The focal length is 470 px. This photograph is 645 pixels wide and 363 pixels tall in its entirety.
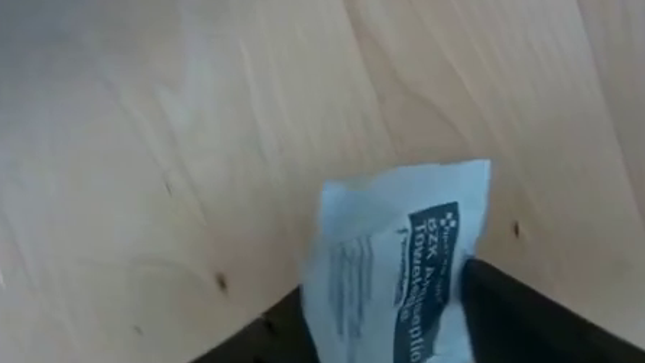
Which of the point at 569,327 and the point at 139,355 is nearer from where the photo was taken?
the point at 569,327

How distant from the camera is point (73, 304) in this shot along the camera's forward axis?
111 mm

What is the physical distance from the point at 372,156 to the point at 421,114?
14 millimetres

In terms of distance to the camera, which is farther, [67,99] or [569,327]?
[67,99]

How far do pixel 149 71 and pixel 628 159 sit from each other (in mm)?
106

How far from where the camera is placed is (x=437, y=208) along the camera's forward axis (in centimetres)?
8.2

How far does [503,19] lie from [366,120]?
0.04 m

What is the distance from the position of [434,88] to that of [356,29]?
0.067 ft

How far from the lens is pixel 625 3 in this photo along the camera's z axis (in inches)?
3.76

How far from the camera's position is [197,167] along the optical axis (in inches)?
4.14

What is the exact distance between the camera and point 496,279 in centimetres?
8.8

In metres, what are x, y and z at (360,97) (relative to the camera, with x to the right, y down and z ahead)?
(0.008, -0.018, 0.100)

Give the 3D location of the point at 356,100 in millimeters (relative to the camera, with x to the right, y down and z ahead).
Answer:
(7, -17, 100)

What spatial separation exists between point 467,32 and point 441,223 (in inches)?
1.67

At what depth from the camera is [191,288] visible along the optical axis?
0.355 feet

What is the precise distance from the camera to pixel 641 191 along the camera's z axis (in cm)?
9.8

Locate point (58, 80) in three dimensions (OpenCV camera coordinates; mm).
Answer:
(-57, -22, 106)

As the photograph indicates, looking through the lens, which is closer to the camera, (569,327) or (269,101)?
(569,327)

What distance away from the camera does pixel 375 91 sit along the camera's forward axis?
0.328 feet

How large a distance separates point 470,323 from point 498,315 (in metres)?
0.01

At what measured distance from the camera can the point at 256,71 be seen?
0.333 ft
